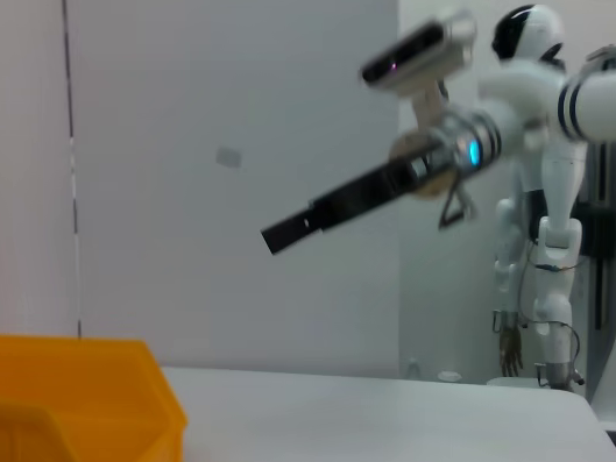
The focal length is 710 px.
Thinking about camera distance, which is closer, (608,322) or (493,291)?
(608,322)

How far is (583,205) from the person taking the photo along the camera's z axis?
6.268 feet

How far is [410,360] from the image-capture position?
239.8 centimetres

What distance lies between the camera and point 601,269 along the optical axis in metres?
1.898

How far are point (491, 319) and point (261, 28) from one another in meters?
1.750

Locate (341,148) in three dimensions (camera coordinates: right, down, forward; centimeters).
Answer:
(3.9, -9.6, 82.5)

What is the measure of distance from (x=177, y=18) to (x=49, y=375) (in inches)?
18.29

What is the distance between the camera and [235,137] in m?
0.836

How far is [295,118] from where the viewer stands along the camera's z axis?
0.826m

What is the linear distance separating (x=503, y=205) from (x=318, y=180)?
1517mm

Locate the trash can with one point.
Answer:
(54, 406)

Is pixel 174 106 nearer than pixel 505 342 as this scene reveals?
Yes

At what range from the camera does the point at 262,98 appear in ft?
2.714

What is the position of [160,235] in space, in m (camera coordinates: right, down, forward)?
(-0.180, 0.006, 0.859)

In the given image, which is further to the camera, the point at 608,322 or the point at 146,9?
the point at 608,322

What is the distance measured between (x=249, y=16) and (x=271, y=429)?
1.512 feet

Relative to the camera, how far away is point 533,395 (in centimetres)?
76.6

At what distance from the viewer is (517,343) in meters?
2.131
